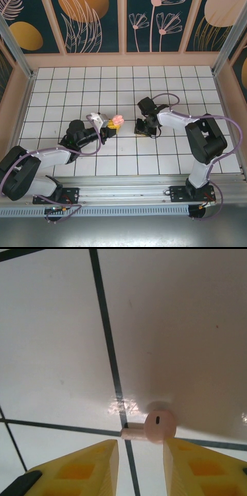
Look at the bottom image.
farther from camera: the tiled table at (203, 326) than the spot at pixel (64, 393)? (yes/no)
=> no
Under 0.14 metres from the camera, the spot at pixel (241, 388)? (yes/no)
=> yes
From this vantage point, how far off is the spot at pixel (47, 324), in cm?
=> 10.9 centimetres, roughly.
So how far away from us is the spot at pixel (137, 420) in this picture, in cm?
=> About 11.0 centimetres.
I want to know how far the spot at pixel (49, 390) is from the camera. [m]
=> Maybe 0.127 metres.
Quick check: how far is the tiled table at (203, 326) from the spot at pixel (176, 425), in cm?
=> Straight line: 5.0 centimetres.
